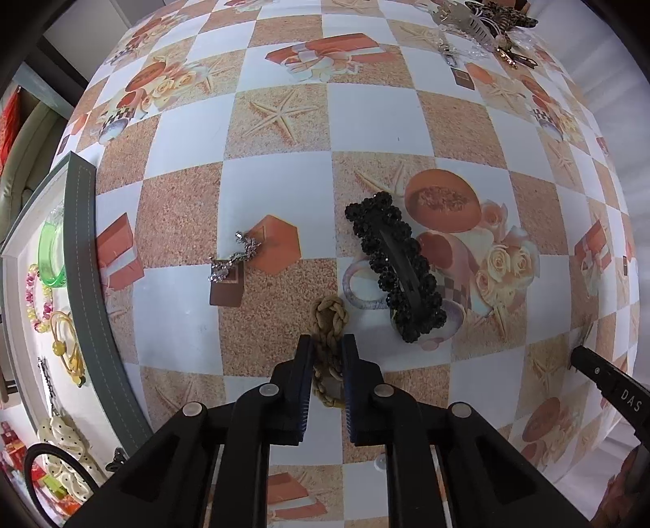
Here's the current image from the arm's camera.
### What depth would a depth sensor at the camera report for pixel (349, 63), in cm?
14 cm

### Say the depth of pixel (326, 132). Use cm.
14 cm

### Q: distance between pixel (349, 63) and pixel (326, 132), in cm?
8 cm

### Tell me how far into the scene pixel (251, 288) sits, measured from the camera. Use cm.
13 cm

